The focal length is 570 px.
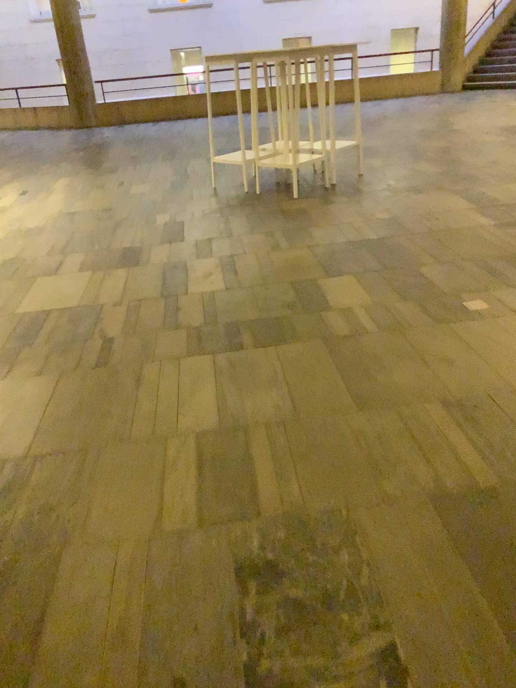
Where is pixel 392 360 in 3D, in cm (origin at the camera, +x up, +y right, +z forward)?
(-10, 56, 235)

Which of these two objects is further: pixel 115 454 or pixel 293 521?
pixel 115 454

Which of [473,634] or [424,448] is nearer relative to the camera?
[473,634]

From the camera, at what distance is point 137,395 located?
2283mm

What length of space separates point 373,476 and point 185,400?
818 mm

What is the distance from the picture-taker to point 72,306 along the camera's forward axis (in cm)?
320

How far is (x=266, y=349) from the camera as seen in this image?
2537mm

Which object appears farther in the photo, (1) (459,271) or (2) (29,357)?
(1) (459,271)

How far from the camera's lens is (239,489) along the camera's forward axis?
1.73 metres

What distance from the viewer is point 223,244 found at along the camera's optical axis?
13.1ft

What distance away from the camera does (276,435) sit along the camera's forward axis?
1957mm

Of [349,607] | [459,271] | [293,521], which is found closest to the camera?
[349,607]

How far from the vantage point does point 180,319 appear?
2.91 m

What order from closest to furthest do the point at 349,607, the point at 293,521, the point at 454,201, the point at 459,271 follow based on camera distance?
1. the point at 349,607
2. the point at 293,521
3. the point at 459,271
4. the point at 454,201

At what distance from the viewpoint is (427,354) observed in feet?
7.76

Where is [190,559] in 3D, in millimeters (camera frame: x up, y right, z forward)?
(-587, -174, 1501)

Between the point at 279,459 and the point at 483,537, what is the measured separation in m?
0.64

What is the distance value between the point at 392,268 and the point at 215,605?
238 centimetres

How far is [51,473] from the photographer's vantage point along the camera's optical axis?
187 cm

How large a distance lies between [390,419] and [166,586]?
95cm

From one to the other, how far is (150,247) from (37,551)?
280 cm

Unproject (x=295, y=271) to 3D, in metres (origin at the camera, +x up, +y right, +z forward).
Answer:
(0.39, 0.23, 3.40)

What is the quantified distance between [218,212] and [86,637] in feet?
12.8
